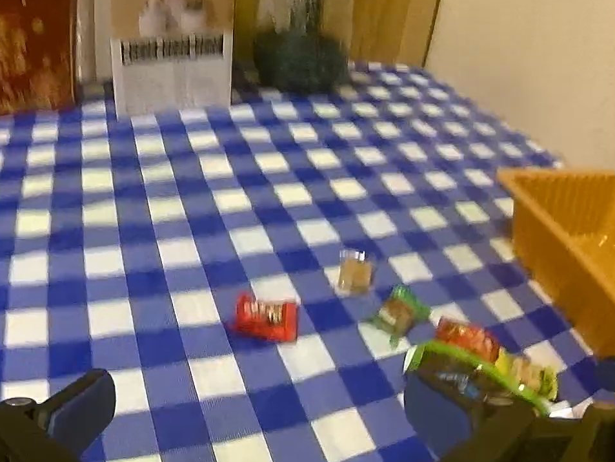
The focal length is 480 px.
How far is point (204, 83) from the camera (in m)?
0.517
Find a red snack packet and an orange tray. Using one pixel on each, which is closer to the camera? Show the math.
Red snack packet: at (264, 319), depth ~ 29.3 cm
Orange tray: at (597, 243), depth ~ 41.3 cm
Compare the depths: 29.3 < 41.3
Closer: red snack packet
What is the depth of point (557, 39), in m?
0.507
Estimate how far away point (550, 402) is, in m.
0.258
